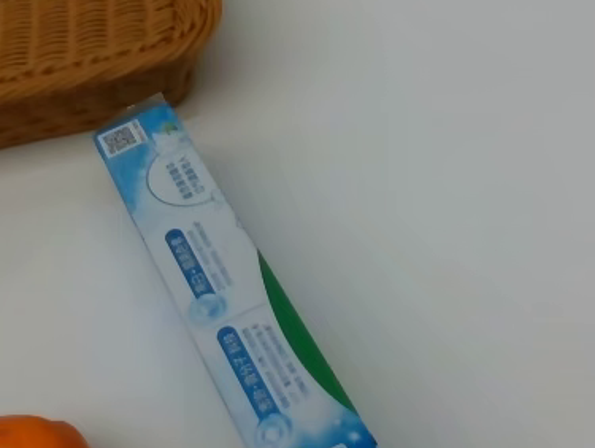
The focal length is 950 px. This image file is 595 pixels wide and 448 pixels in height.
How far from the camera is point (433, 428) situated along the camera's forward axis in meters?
0.408

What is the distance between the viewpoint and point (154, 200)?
435 mm

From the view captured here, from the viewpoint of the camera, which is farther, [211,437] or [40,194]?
[40,194]

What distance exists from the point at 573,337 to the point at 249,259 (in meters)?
0.144

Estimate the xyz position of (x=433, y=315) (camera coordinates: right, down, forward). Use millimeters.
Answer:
(62, 41, 443)

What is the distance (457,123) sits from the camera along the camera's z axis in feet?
1.692

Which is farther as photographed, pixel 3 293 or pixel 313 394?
pixel 3 293

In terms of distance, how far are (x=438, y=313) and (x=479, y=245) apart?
0.141ft

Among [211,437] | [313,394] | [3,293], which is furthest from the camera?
[3,293]

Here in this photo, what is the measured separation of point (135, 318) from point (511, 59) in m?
0.251

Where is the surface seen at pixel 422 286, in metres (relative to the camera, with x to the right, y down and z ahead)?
(0.058, 0.029, 0.453)

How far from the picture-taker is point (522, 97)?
0.520 metres

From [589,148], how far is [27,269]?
29.4cm

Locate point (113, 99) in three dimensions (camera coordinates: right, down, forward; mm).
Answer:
(-103, -70, 528)

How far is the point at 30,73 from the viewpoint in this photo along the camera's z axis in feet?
1.610

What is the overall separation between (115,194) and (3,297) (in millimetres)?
83

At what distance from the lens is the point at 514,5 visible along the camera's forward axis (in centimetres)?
56.7

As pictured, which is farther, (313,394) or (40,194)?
(40,194)

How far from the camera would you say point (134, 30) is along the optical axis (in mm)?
589

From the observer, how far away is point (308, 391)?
0.355 metres

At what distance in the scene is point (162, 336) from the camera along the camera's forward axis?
1.505 ft

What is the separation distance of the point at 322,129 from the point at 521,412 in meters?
0.194

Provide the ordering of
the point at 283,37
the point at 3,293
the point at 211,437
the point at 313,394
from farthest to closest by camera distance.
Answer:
the point at 283,37 > the point at 3,293 > the point at 211,437 > the point at 313,394
